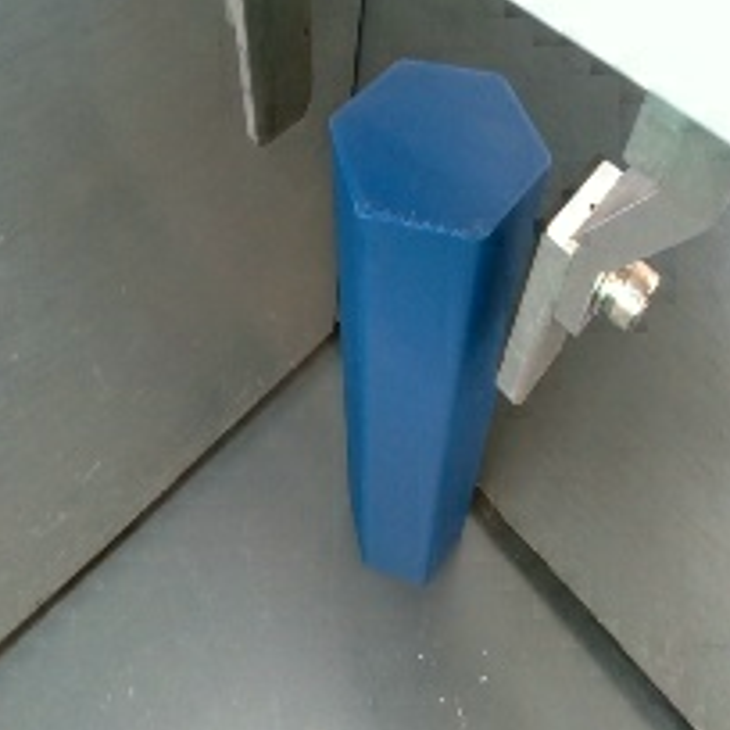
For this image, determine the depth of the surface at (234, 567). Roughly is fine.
It's 24 centimeters away.
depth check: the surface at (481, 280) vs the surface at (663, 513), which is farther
The surface at (663, 513) is deeper.
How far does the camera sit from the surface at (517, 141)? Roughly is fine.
Its depth is about 13 centimeters.
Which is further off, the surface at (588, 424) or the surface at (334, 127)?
The surface at (588, 424) is farther.
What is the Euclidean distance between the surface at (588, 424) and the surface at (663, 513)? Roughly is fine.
Somewhere around 3 centimeters.
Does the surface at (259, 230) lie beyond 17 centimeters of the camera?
Yes
